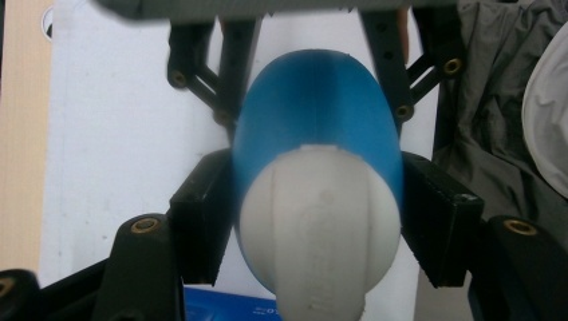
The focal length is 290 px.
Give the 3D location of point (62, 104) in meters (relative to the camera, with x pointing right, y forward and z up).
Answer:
(-0.301, 0.391, 0.076)

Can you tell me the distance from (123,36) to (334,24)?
0.900ft

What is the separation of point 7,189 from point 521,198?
74.6cm

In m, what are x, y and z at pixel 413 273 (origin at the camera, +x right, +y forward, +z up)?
(0.160, 0.358, -0.140)

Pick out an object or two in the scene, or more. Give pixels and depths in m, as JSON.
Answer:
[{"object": "cap", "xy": [319, 226], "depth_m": 0.060}]

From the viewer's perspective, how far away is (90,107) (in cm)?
38.8

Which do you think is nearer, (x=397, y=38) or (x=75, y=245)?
(x=397, y=38)

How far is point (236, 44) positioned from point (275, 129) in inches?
1.77

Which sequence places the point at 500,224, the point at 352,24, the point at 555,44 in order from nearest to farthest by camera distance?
1. the point at 500,224
2. the point at 352,24
3. the point at 555,44

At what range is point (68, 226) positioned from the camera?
395 mm

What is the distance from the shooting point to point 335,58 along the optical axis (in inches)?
3.63

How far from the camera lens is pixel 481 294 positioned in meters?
0.07

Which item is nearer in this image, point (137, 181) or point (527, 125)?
point (137, 181)

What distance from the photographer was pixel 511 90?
431 mm

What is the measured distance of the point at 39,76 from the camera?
414 millimetres

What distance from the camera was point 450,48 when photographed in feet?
0.30

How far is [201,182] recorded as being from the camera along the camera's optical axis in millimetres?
78

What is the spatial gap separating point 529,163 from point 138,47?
0.57 metres
